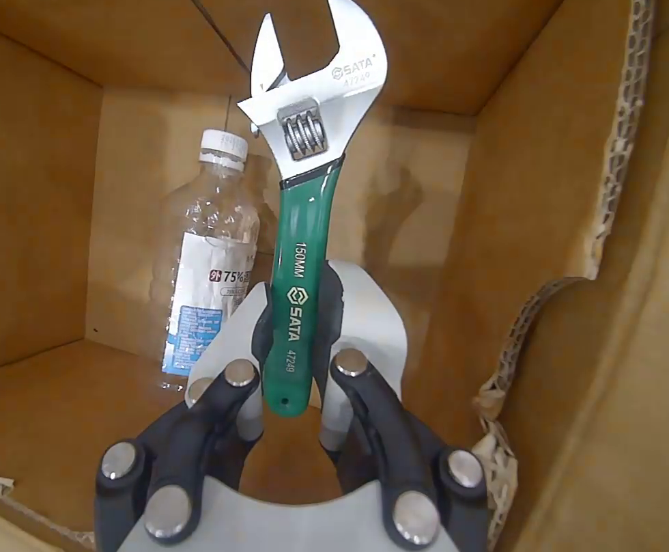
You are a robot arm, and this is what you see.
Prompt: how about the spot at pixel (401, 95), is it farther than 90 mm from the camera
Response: Yes.

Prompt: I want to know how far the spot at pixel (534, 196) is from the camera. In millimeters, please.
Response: 115 mm.

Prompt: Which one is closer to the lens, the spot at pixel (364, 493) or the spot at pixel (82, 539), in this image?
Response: The spot at pixel (364, 493).

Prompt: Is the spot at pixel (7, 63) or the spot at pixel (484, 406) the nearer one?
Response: The spot at pixel (484, 406).

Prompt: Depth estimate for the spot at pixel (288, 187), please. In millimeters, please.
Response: 110 mm.

